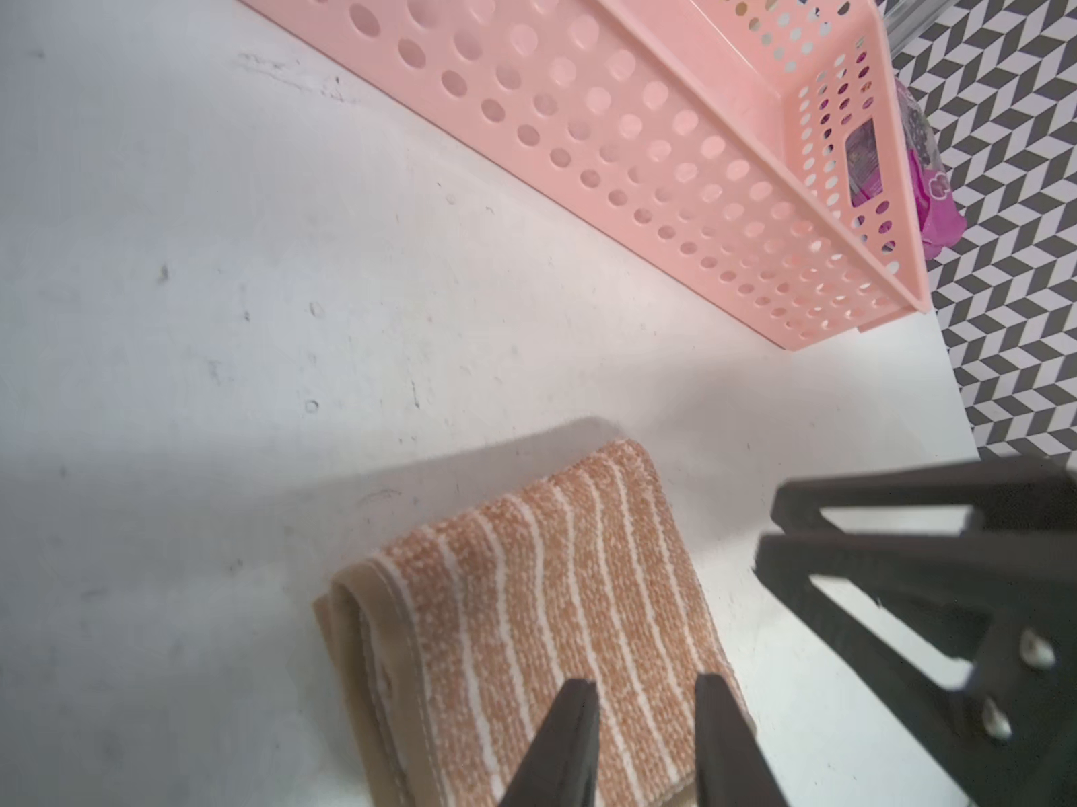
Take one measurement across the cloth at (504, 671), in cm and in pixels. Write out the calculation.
Actual size ≈ 13.3 cm
Edges: (356, 728), (703, 596)
Apparent size = √((703 − 356)² + (728 − 596)²) = 371 px
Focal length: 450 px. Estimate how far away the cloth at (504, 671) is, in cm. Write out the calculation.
Depth = focal length × actual size ÷ apparent size = 450 × 13.3 ÷ 371 = 16.1 cm
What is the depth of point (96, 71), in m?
0.129
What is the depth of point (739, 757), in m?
0.070
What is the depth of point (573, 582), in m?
0.163
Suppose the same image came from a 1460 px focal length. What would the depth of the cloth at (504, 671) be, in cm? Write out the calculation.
Depth = focal length × actual size ÷ apparent size = 1460 × 13.3 ÷ 371 = 52.3 cm
